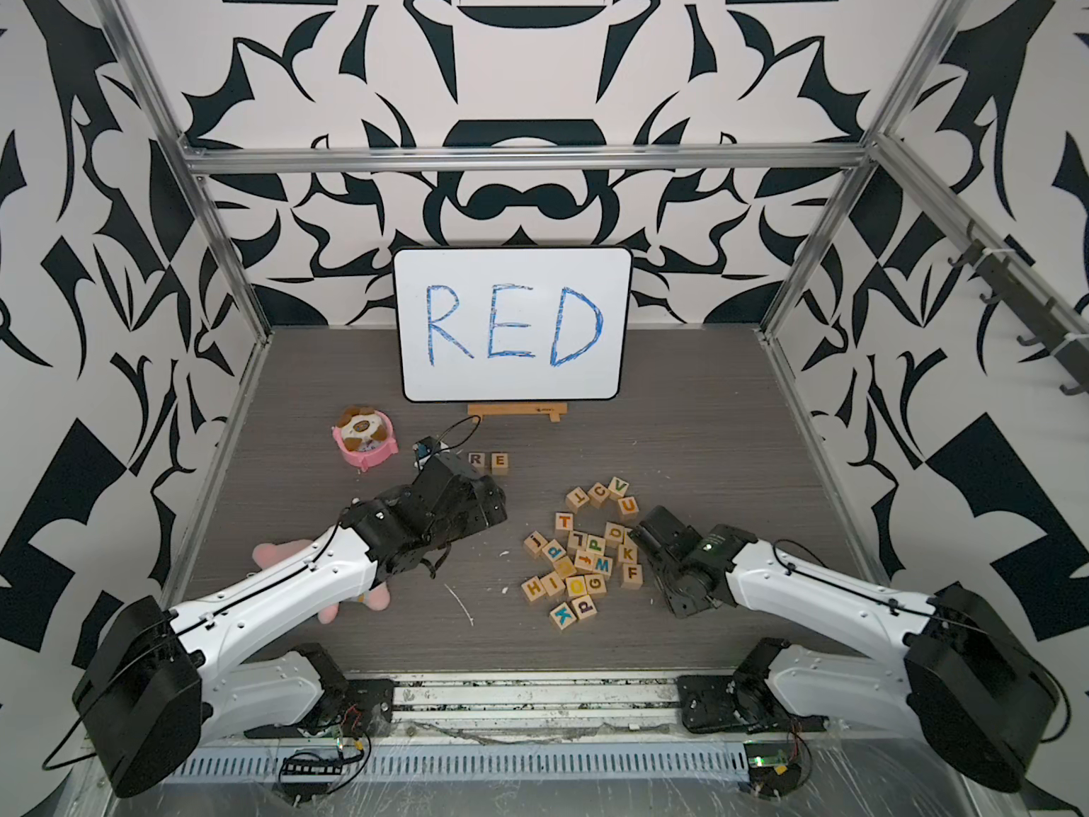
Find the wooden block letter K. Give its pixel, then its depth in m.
(563, 615), 0.811 m
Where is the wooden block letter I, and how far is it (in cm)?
(553, 584), 84.2 cm
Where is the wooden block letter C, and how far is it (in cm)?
(599, 493), 93.8 cm
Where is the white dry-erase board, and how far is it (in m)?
(474, 323), 0.971 m
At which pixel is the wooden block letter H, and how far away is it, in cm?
(533, 587), 84.0 cm
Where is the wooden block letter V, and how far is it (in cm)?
(617, 488), 94.8 cm
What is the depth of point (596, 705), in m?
0.77
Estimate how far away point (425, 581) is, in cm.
87.1
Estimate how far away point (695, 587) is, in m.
0.63
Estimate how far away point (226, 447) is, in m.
1.09
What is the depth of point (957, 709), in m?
0.41
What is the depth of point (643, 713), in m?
0.76
